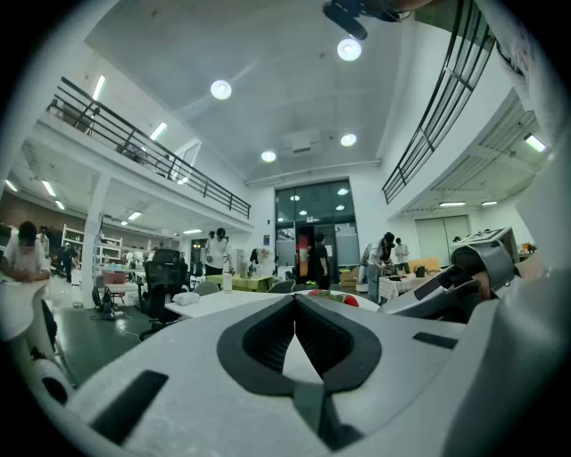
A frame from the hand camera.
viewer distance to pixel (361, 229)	513 cm
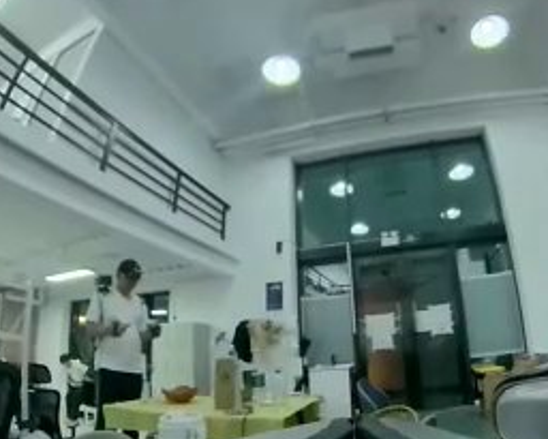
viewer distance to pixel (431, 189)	527 cm
